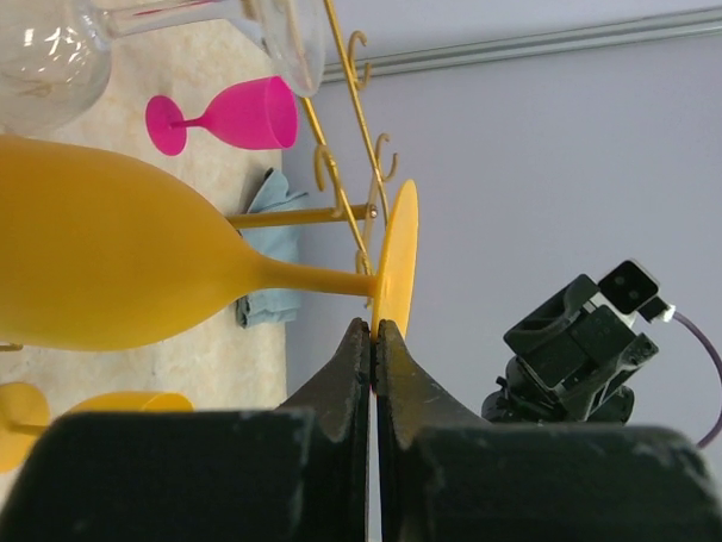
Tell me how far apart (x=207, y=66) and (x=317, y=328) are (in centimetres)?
49.7

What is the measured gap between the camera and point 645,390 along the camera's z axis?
30.22 inches

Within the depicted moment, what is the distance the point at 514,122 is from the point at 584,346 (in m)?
0.550

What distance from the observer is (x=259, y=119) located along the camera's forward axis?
1.709 ft

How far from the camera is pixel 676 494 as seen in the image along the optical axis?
30 millimetres

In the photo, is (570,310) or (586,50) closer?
(570,310)

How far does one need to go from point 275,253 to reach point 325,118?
1.010 feet

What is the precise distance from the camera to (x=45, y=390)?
43.9 cm

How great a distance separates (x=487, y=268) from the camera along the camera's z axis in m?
0.845

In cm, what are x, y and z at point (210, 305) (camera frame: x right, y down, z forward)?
(-5.3, 1.2, 16.7)

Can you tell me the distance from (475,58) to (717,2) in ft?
1.228

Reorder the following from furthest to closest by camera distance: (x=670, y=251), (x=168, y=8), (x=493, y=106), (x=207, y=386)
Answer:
(x=493, y=106)
(x=670, y=251)
(x=207, y=386)
(x=168, y=8)

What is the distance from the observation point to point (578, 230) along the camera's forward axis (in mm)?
802

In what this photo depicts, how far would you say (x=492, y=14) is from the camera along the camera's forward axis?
29.46 inches

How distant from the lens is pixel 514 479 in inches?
1.22

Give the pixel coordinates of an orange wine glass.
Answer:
(93,251)

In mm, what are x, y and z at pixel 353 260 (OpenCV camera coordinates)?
(-14, -21, 908)

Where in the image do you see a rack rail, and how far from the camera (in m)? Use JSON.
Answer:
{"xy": [358, 111], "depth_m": 0.295}

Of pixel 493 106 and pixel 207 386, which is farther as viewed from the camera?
pixel 493 106
